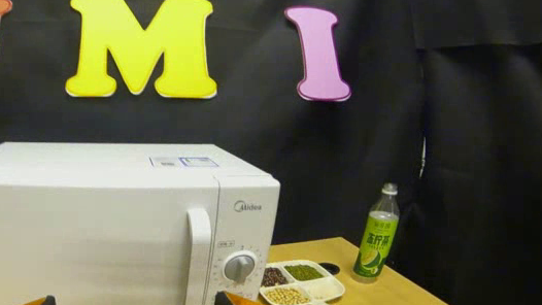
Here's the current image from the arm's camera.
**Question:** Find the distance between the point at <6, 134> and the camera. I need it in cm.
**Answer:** 52.6

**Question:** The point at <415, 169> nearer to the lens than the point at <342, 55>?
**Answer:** no

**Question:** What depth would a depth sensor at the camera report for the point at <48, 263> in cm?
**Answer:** 26.5

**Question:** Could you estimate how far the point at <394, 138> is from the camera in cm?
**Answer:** 96.2

